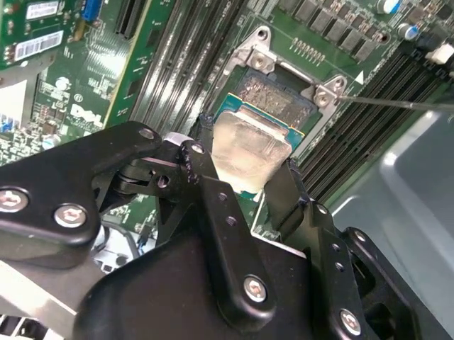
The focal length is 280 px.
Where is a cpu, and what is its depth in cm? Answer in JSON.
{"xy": [250, 142], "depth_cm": 14.3}
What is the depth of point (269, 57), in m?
0.158
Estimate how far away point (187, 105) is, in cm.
17.8
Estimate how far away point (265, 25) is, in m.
0.154
